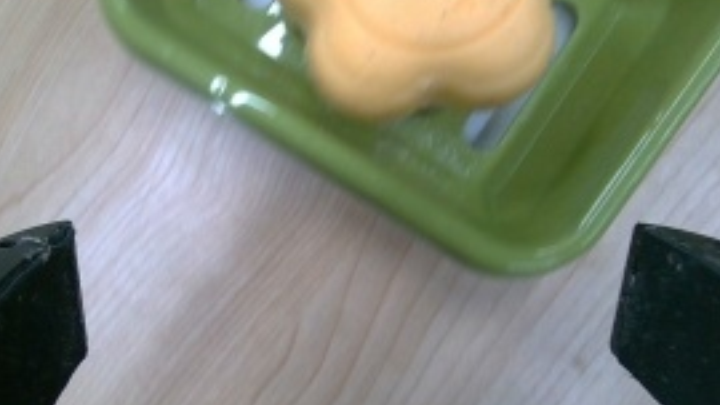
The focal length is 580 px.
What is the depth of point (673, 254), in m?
0.082
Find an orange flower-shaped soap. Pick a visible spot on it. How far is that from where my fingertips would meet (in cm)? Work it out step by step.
Where the fingertips would meet: pixel (337, 275), depth ≈ 11.4 cm
Orange flower-shaped soap: pixel (422, 3), depth ≈ 11.0 cm
Forward = object depth − fingertip depth = 11.0 − 11.4 = -0.4 cm
Right of the fingertips ≈ 1.6 cm
Down from the fingertips ≈ -5.2 cm
Total distance = √(forward² + right² + down²) = √((-0.4)² + 1.6² + (-5.2)²) = 5.5 cm
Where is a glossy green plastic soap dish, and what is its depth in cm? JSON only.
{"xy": [644, 139], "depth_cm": 12.1}
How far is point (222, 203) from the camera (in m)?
0.166
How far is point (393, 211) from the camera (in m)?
0.125
